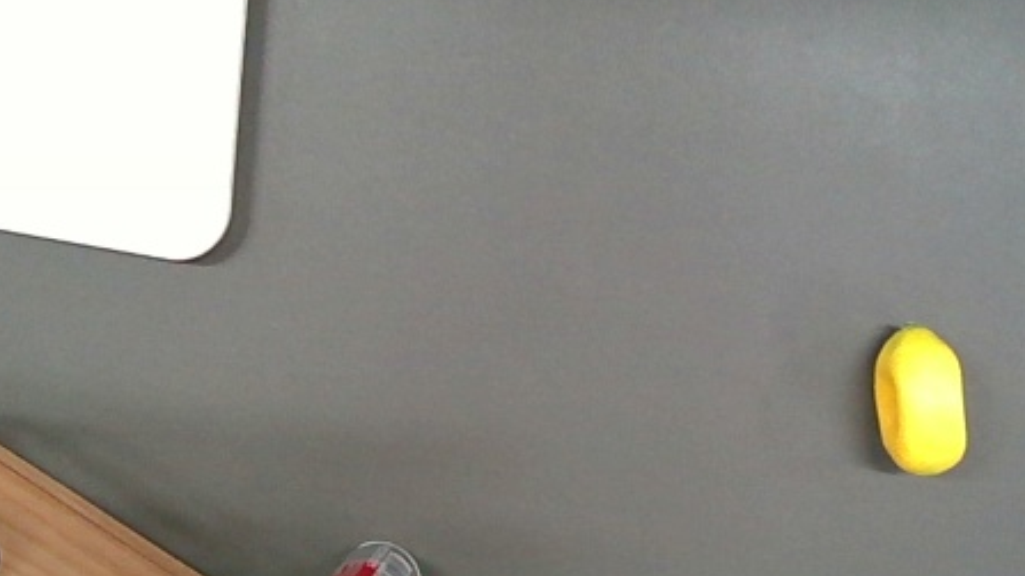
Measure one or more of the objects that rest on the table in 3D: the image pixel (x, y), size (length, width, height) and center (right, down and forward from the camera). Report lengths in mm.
- yellow computer mouse: [918, 382]; [78, 44, 53]; [226, 59, 485] mm

